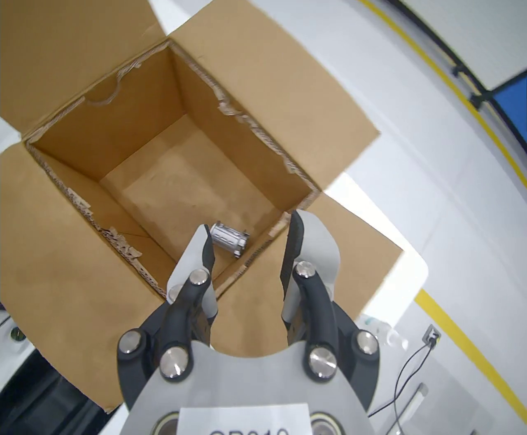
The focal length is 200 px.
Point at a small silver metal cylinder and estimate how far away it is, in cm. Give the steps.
Position in the image: (228, 238)
Opposite edges: (224, 249), (232, 228)
Size in the image = √((232 − 224)² + (249 − 228)²) = 22 px
Real size ≈ 3.8 cm
Depth = focal length × real size ÷ size in the image = 200 × 3.8 ÷ 22 = 34.5 cm
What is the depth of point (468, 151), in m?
1.393
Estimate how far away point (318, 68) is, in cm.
27.0
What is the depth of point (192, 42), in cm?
26.0
